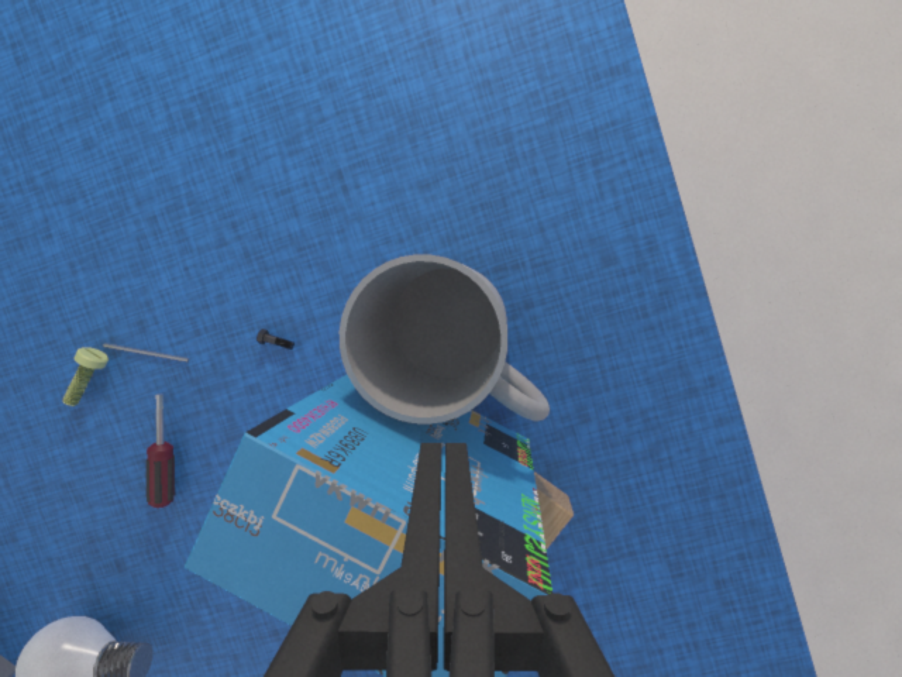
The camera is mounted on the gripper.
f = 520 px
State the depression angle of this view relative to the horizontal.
82°.

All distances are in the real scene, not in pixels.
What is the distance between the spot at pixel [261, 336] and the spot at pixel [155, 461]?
4.5 in.

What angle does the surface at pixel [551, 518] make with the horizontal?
0°.

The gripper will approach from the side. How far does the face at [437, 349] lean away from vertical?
90°.

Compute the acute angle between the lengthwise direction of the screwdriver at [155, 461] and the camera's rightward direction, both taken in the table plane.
87°.

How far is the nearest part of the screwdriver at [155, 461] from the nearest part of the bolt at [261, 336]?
3.1 in.

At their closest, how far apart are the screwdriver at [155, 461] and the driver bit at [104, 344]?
1.0 in.

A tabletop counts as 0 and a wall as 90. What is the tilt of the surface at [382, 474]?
90°.

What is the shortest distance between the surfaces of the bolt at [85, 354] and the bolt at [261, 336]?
4.4 in.

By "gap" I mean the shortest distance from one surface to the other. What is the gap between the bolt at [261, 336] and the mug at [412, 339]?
2.6 in.

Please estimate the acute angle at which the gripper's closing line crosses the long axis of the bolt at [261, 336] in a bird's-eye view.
15°.

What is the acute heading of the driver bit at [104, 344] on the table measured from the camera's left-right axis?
9°.

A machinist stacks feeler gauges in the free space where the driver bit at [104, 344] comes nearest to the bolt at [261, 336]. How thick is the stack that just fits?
2.1 in.

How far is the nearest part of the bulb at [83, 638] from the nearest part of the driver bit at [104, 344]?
7.7 in.

